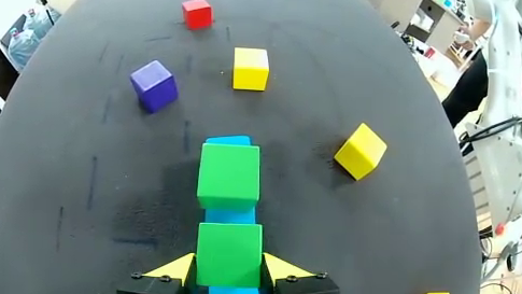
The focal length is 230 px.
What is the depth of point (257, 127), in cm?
19.4
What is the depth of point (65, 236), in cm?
15.1
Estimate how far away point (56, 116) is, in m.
0.196
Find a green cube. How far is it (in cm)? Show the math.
Location: (228, 247)
Opposite edges: (195, 255), (262, 255)
Apparent size = 262 - 195 = 67 px
Real size ≈ 2.9 cm
Distance = focal length × real size / apparent size = 230 × 2.9 / 67 = 10.0 cm
